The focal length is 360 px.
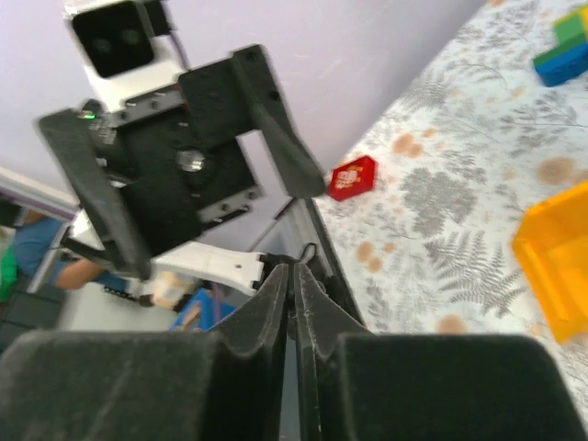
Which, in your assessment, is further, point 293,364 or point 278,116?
point 293,364

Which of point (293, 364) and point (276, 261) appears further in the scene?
point (293, 364)

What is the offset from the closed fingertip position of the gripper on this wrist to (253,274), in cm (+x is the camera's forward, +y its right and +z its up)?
(42.9, -6.5, -6.0)

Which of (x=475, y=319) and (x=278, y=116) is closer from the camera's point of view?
(x=278, y=116)

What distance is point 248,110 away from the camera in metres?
0.240

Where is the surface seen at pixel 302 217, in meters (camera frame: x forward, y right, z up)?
(0.848, 0.019, 0.016)

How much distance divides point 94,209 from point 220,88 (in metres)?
0.109

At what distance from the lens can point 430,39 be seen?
72.7cm

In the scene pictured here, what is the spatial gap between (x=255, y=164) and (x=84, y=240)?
0.422 meters

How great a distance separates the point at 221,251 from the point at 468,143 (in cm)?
42.9

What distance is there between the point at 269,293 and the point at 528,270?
1.251ft

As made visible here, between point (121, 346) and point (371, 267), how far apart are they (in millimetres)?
601

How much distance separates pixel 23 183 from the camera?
0.732m

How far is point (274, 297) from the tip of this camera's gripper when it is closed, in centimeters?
4.4

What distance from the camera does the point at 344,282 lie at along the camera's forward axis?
2.116 ft

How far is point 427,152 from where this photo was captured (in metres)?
0.624

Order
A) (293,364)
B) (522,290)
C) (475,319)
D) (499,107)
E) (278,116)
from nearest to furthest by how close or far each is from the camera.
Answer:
(278,116), (522,290), (475,319), (499,107), (293,364)

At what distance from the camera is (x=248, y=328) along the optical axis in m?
0.081

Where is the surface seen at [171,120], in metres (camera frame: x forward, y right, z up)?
(0.241, -0.083, 0.069)

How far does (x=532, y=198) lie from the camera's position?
1.478 ft

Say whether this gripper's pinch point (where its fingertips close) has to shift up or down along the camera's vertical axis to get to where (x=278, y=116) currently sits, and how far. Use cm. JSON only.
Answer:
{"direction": "up", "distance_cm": 8.3}

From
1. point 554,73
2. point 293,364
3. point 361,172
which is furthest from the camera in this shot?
point 361,172

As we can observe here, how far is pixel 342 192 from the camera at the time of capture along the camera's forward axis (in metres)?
0.734

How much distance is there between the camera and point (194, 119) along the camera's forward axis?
0.231 meters

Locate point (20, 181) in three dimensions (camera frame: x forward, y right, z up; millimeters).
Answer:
(729, -561, 87)

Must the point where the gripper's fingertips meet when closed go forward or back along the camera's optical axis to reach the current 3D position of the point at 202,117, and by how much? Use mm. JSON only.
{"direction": "forward", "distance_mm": 83}

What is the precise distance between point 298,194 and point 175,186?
7.9 cm
